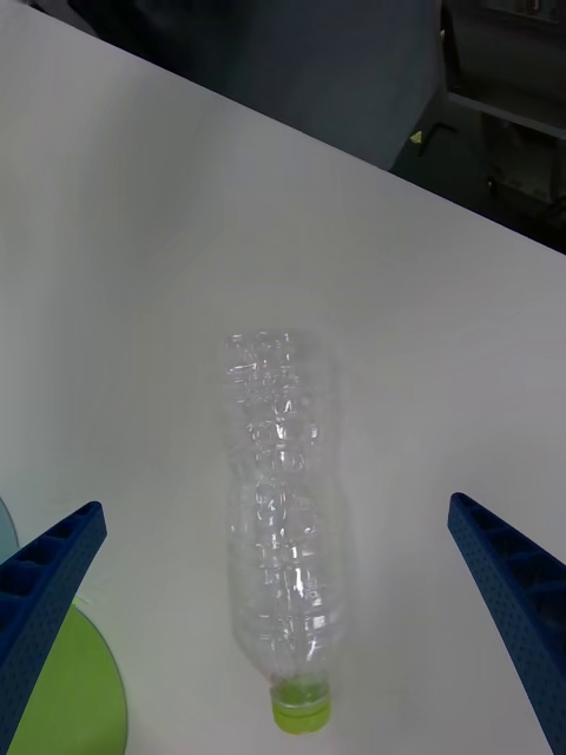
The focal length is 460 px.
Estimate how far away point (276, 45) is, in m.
1.036
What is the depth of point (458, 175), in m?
0.638
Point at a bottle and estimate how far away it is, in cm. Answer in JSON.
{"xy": [284, 519], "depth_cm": 28.3}
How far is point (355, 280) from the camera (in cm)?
25.4
